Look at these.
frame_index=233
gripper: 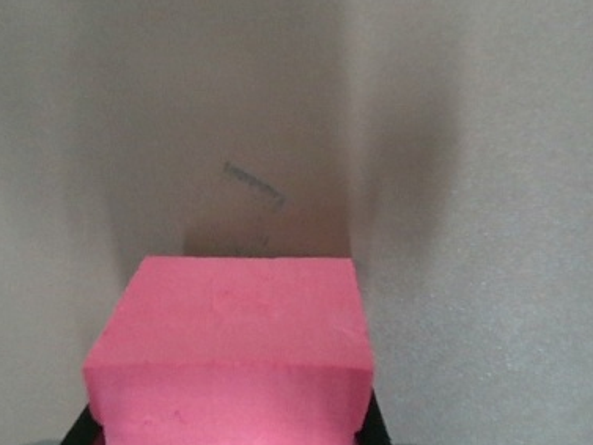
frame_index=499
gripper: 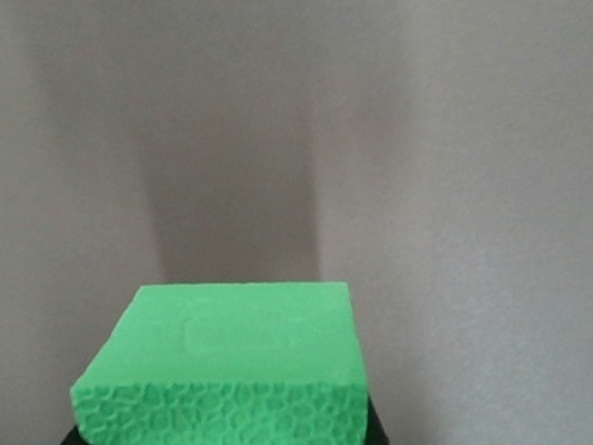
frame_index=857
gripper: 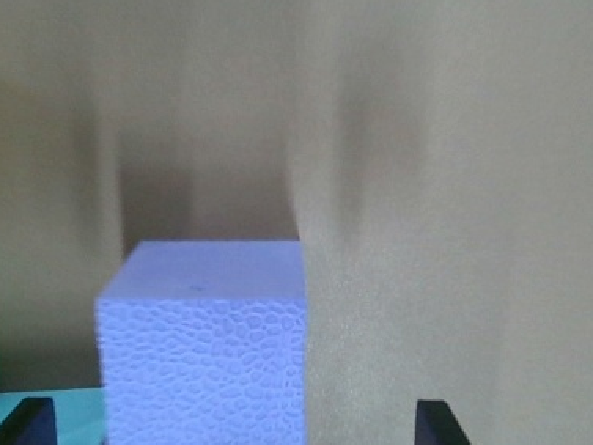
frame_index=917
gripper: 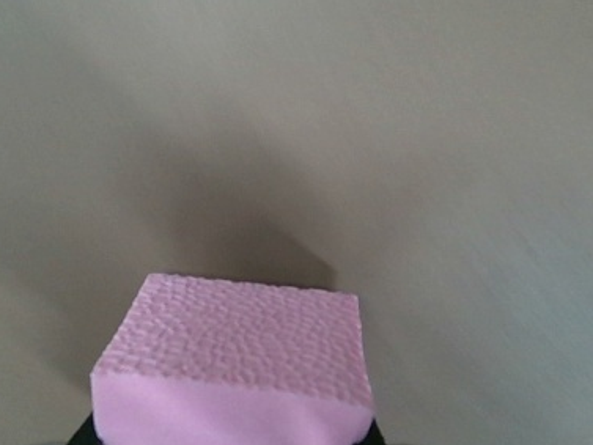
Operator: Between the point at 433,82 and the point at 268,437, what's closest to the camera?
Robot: It's the point at 268,437.
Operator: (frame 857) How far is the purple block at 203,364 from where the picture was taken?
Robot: Its depth is about 162 millimetres.
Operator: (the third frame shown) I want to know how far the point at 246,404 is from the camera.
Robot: Estimated at 165 millimetres.
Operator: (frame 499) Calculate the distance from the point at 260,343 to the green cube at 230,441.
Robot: roughly 23 millimetres
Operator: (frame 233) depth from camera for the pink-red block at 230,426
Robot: Looks like 129 millimetres.
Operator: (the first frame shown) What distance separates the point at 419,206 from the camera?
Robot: 173 millimetres from the camera.
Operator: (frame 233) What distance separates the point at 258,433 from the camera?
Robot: 130 millimetres from the camera.
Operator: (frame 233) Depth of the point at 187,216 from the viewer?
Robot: That's 182 millimetres.
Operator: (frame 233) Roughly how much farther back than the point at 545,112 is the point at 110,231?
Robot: 26 millimetres.
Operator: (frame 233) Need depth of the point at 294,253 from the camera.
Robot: About 182 millimetres from the camera.
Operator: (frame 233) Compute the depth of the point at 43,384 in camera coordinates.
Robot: 208 millimetres from the camera.
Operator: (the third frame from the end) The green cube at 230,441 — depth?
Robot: 120 millimetres from the camera.
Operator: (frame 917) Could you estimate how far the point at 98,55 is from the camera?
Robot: Approximately 174 millimetres.
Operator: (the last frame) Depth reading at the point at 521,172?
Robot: It's roughly 181 millimetres from the lens.
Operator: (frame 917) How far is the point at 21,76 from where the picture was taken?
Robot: Roughly 175 millimetres from the viewpoint.
